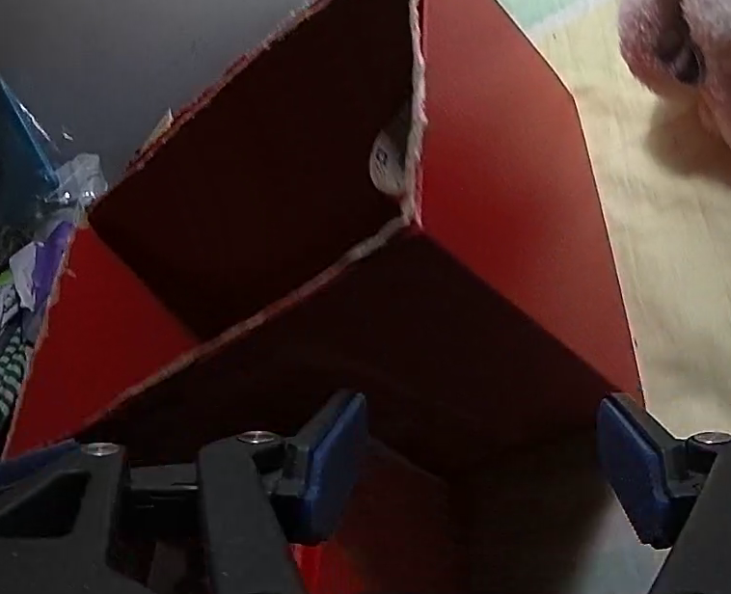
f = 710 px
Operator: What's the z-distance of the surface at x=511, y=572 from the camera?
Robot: approximately 250 mm
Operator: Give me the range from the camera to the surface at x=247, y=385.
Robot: approximately 233 mm
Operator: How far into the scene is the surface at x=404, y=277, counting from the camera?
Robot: approximately 187 mm
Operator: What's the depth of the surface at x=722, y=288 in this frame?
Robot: approximately 240 mm
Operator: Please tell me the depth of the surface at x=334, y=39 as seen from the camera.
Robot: approximately 334 mm
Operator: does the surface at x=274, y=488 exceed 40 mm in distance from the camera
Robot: yes
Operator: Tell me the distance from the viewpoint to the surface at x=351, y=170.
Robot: approximately 395 mm
